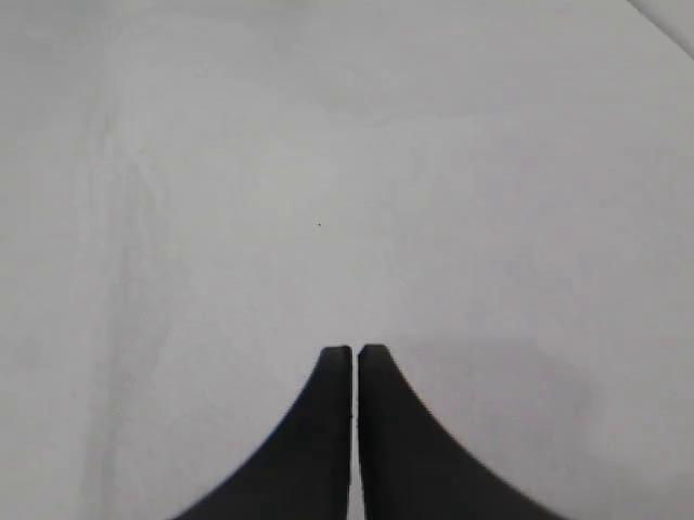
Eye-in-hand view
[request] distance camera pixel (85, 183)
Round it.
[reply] 22cm.
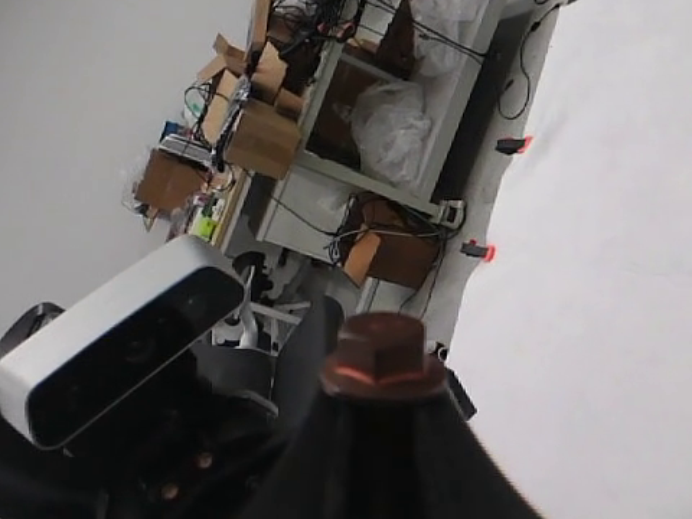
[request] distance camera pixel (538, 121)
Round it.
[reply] 76cm.
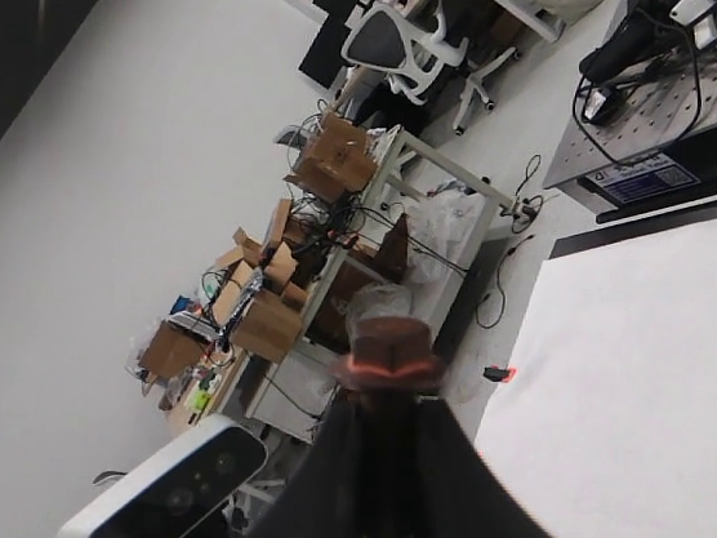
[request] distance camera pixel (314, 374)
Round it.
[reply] 279cm.
